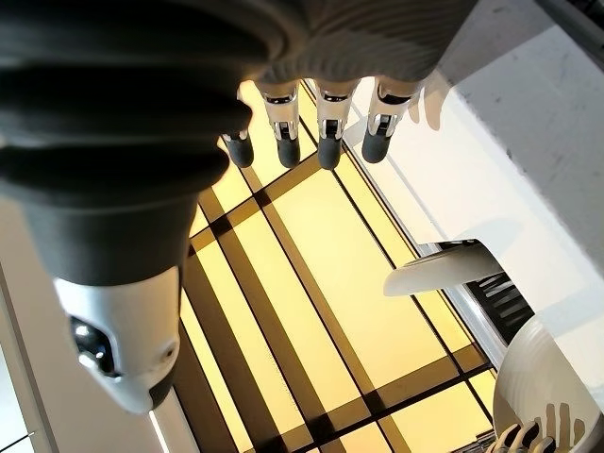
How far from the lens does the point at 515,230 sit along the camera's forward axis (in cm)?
11.8

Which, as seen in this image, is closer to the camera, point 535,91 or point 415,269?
point 535,91

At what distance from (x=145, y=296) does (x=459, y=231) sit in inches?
7.97

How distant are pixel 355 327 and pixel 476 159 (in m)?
0.842

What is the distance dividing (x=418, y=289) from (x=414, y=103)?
0.193 metres

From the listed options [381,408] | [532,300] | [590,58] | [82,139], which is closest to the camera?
[82,139]

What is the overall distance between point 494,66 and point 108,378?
0.462 feet

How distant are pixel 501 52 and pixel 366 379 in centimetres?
93.3

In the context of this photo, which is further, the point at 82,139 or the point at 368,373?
the point at 368,373

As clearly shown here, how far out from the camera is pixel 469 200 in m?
0.147

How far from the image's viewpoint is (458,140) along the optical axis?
119mm

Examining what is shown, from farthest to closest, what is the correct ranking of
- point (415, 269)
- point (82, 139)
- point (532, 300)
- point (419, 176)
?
point (415, 269) > point (419, 176) > point (532, 300) > point (82, 139)

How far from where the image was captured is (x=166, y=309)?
68 millimetres

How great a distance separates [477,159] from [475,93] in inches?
0.98

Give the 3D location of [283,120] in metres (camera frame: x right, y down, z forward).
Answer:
(-0.002, -0.059, 0.147)

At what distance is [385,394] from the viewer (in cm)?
85.8

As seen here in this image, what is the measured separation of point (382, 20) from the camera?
0.063 metres

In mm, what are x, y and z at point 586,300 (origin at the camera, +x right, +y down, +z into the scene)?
(100, 20, 99)

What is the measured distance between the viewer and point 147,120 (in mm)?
46

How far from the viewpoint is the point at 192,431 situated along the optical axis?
83.8cm

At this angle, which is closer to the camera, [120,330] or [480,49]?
[120,330]

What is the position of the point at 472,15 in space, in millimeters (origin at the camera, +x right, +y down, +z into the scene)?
(61, -74, 97)

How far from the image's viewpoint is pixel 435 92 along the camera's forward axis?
112mm
